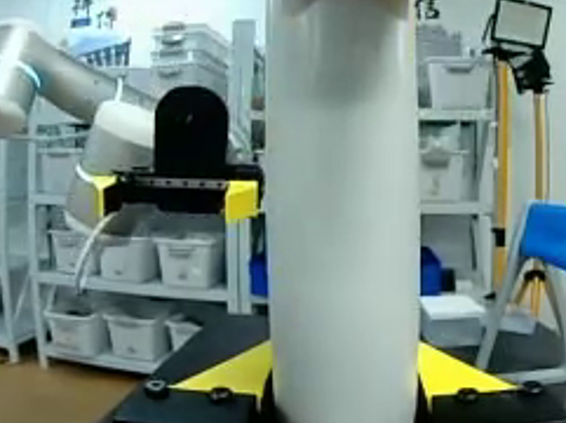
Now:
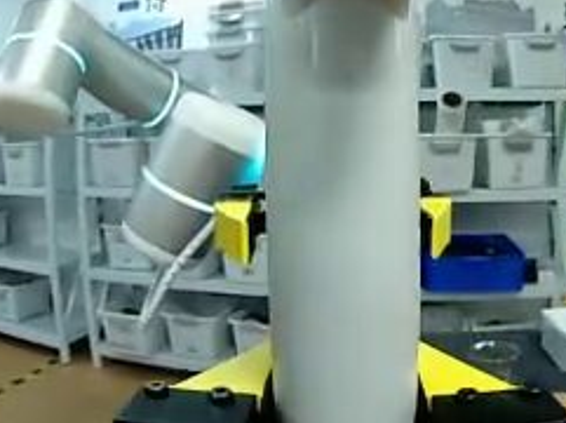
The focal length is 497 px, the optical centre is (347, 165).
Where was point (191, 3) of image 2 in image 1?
[138, 23]
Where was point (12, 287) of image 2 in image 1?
out of view
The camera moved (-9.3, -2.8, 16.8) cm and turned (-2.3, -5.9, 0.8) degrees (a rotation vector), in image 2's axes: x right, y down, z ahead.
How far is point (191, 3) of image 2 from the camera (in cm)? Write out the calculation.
Same point in image 1: (138, 23)
Lens distortion: too large to triangulate
Depth ≈ 272.2 cm
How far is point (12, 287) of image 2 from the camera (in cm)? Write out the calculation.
Same point in image 1: out of view, so can't triangulate
Depth ≈ 240.4 cm
